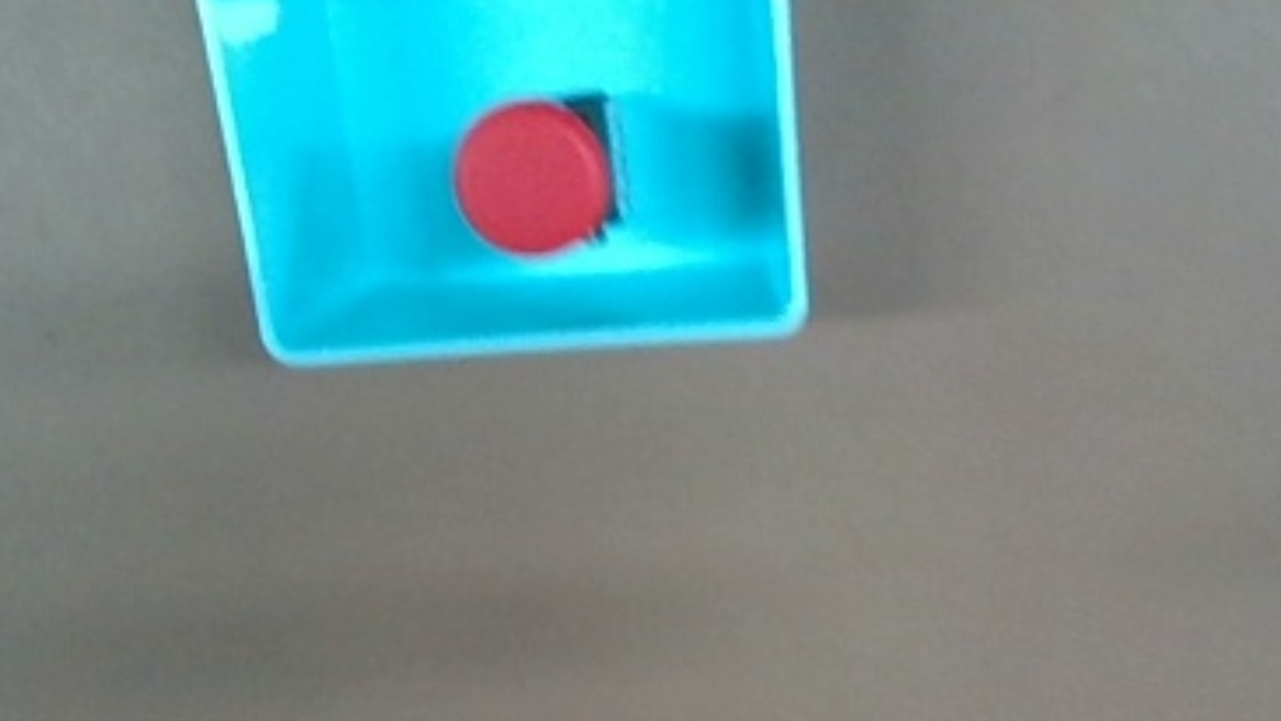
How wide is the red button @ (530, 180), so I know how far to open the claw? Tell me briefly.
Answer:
About 1.5 in across.
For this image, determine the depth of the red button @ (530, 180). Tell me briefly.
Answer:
Roughly 13.0 in.
